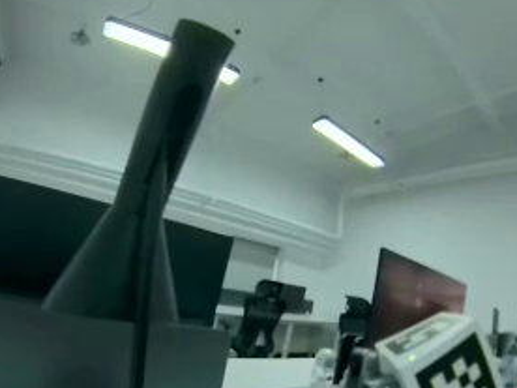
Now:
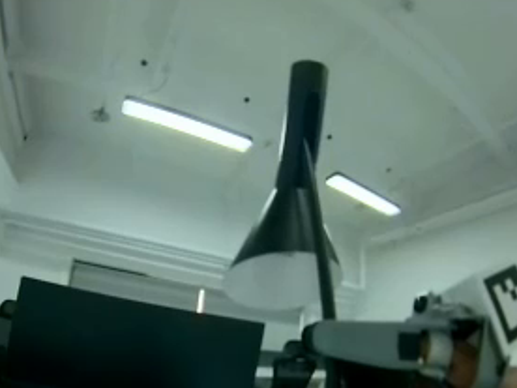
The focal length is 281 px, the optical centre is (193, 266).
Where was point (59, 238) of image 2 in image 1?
[32, 169]
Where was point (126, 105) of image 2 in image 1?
[108, 27]
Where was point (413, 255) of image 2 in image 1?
[391, 211]
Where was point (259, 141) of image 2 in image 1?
[247, 75]
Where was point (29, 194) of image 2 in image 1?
[1, 121]
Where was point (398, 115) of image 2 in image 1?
[393, 66]
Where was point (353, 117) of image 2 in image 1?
[347, 62]
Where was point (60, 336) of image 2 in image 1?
[19, 234]
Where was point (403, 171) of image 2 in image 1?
[392, 125]
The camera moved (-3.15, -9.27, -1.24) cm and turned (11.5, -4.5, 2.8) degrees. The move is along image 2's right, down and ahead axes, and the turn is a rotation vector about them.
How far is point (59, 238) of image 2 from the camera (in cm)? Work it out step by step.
Match in image 1: (32, 169)
Lens distortion: too large to triangulate
Estimated depth ≈ 336.8 cm
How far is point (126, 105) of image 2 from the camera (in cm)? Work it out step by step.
Match in image 1: (108, 27)
Lens distortion: too large to triangulate
Estimated depth ≈ 226.6 cm
